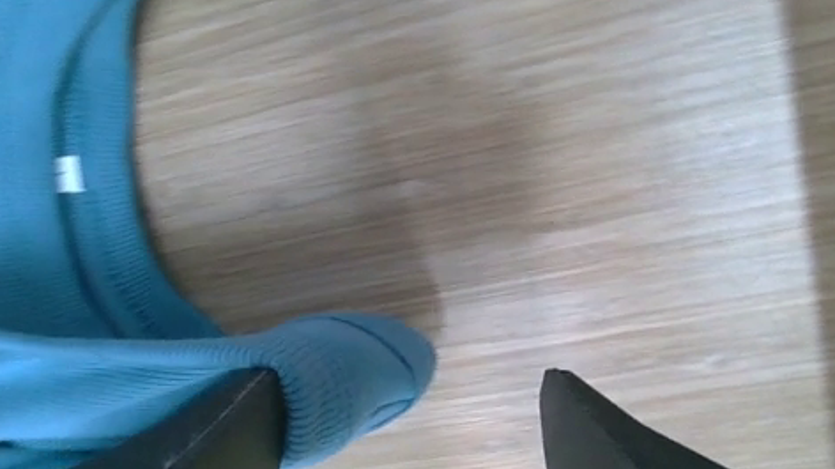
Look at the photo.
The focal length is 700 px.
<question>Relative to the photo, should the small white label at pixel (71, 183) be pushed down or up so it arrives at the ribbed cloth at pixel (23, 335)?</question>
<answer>down</answer>
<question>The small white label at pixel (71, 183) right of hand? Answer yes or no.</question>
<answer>no</answer>
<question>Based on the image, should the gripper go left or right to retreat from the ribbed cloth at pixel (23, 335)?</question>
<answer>right</answer>
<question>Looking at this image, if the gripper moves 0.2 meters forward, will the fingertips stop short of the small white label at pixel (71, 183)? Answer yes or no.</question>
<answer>no</answer>
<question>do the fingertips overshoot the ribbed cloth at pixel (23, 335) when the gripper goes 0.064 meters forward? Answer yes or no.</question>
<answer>yes</answer>
